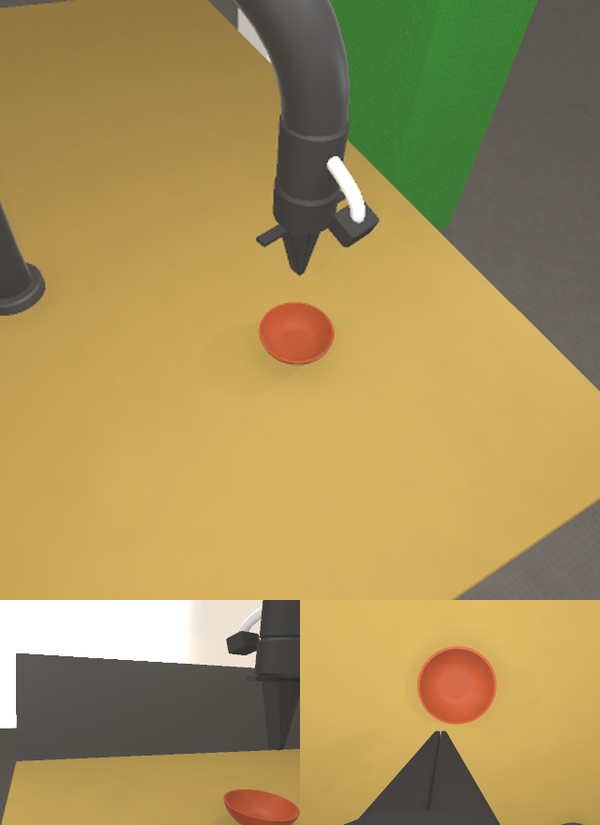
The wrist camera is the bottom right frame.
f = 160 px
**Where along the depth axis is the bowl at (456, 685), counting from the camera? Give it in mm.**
I'd say 240 millimeters.

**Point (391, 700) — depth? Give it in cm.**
Its depth is about 25.3 centimeters.

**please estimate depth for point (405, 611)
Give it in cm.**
I'd estimate 21.1 centimeters.

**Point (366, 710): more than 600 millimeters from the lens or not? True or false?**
false

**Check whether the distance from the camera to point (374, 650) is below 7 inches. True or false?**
false

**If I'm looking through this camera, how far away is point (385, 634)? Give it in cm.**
Around 22.0 centimeters.

